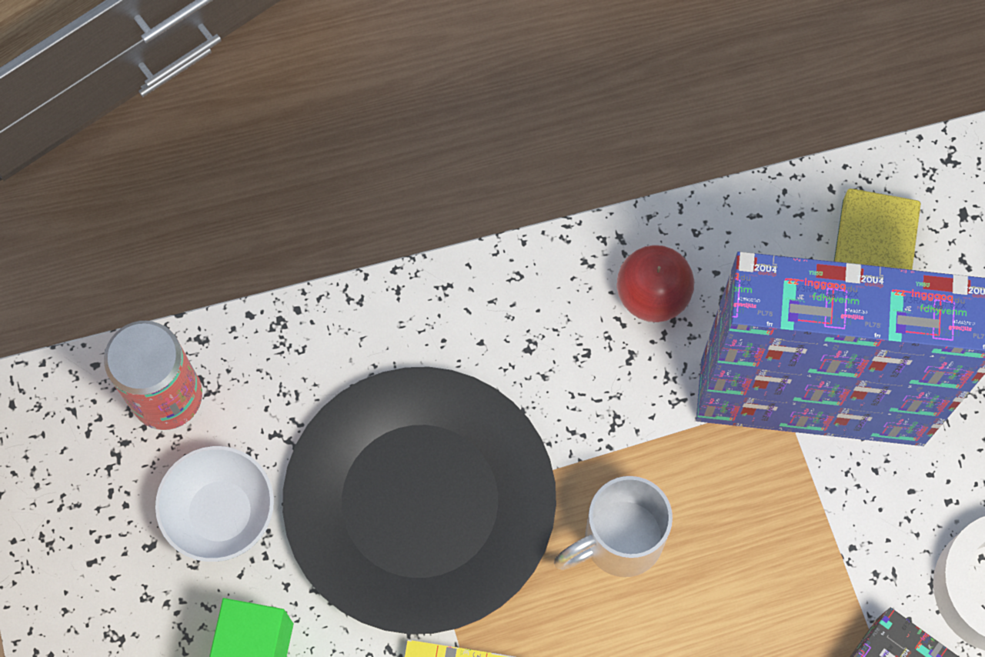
- Which of the plate at <419, 500> and the surface at <496, 115> is at the greater distance from the camera?
= surface at <496, 115>
- Which of the surface at <742, 5> and the bowl at <214, 504> is at the greater distance from the camera?
= surface at <742, 5>
- Does the mug at <622, 528> or the surface at <626, 193> sit farther from the camera?
= surface at <626, 193>
- What's the as-the-crow-flies distance from the mug at <622, 528> to the surface at <626, 193> in feet? Roughly is fine. Number only.
= 3
- What's the depth to the can at <153, 375> in feet? Roughly is fine. Number only.
= 5
- Distance of the surface at <139, 408> from the lens in feet? Roughly is fine. Number only.
= 5
- What depth would a depth sensor at the camera report for the surface at <899, 630> in feet? Roughly is fine. Number only.
= 5
- What depth would a depth sensor at the camera report for the surface at <889, 446> in feet? Roughly is fine. Number only.
= 5
